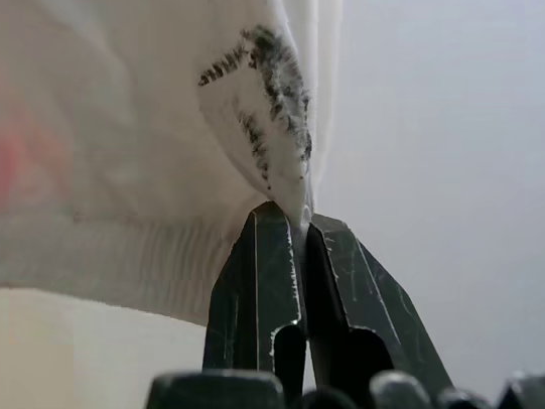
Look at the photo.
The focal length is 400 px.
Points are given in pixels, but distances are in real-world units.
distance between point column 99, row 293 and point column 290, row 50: 8.8 cm
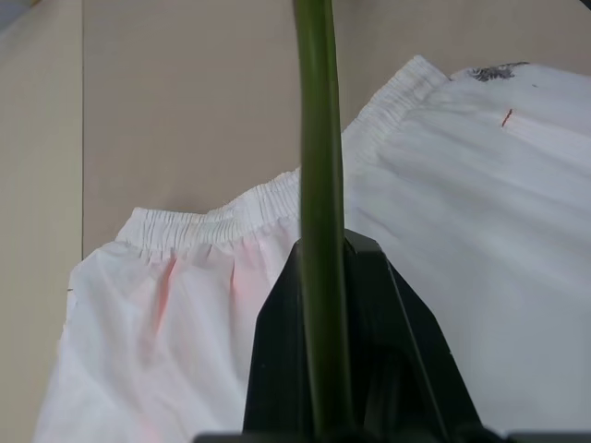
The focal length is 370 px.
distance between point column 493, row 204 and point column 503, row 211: 0.6 cm
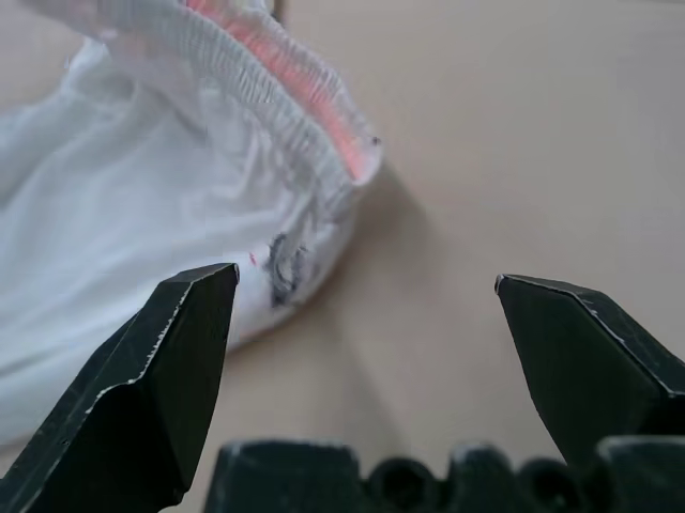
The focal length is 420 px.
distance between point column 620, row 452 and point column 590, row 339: 2.1 cm
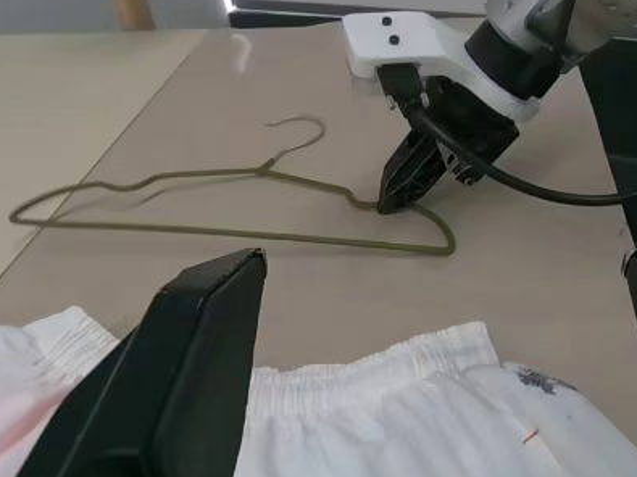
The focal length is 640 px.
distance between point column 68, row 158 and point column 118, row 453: 49.7 cm
